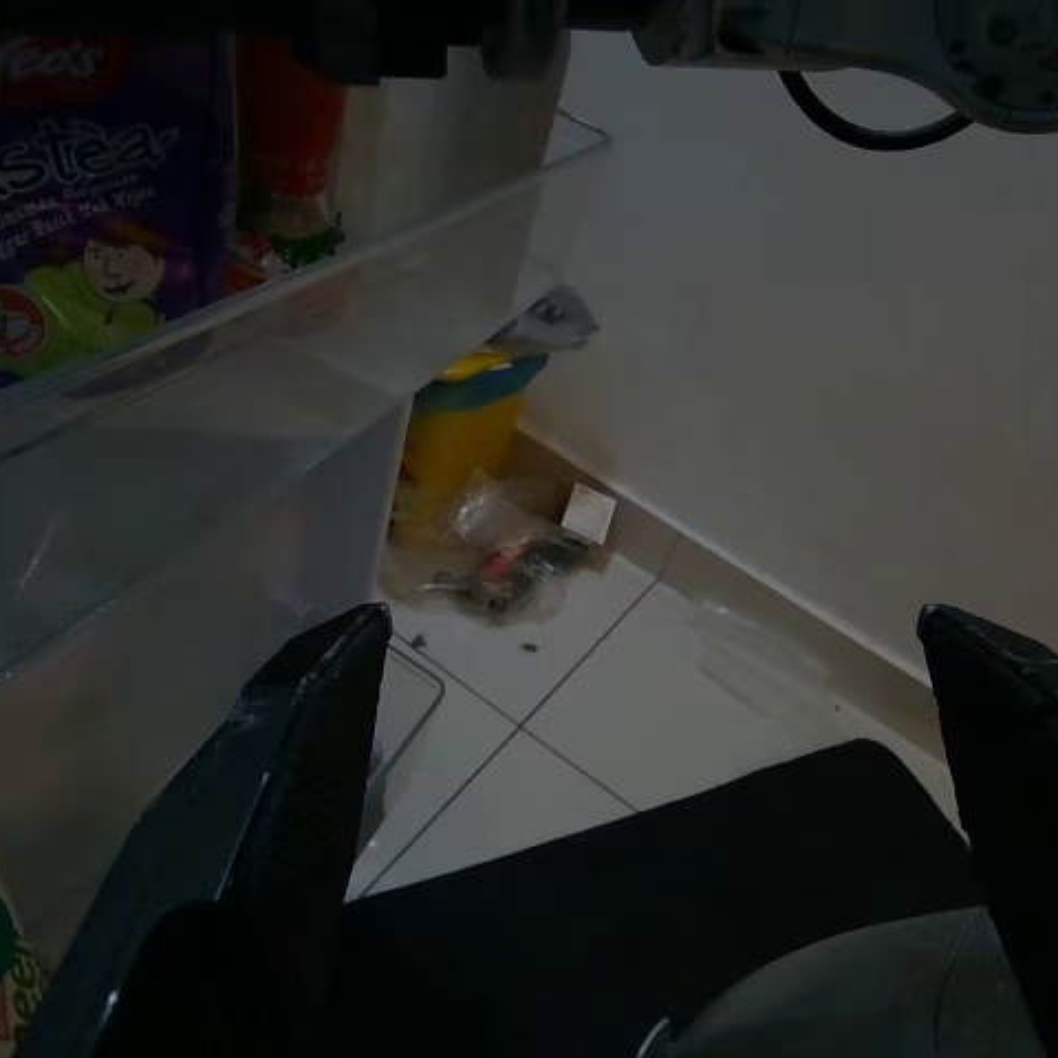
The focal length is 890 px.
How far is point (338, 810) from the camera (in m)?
0.09
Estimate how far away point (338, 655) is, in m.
0.10
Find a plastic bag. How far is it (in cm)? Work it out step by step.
Position in the image: (497, 560)
Endpoints: (434, 531), (552, 612)
Apparent size = √((552 - 434)² + (612 - 531)²) = 143 px
True size ≈ 18.3 cm
Distance = focal length · true size / apparent size = 890 · 18.3 / 143 = 113.9 cm
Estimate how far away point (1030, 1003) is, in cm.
8.3
